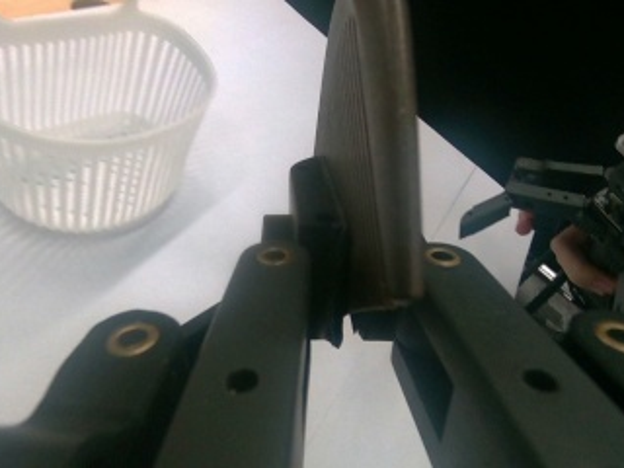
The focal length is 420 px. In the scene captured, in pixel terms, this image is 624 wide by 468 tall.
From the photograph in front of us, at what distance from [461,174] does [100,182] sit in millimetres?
437

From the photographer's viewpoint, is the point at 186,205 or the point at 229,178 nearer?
the point at 186,205

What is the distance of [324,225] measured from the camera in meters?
0.09

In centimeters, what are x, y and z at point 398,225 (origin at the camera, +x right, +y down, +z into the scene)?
(1.5, -0.1, 7.1)

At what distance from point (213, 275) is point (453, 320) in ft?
0.82

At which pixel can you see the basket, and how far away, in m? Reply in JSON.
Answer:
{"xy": [78, 127], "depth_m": 0.302}

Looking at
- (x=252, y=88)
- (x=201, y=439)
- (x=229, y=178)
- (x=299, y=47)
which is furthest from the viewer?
(x=299, y=47)

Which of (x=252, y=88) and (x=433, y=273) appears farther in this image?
(x=252, y=88)

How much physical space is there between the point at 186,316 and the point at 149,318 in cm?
21.5

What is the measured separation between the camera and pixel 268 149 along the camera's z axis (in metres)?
0.40

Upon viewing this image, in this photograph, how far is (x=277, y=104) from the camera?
1.450 ft

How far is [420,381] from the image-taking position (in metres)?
0.08

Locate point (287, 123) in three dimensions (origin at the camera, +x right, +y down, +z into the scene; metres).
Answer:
(-0.025, -0.112, 0.432)

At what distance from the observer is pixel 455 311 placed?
0.222 ft

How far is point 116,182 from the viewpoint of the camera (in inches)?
9.16

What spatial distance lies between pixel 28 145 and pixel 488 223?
0.29m

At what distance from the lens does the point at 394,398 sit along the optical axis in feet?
1.01

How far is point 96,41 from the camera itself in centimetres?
25.9
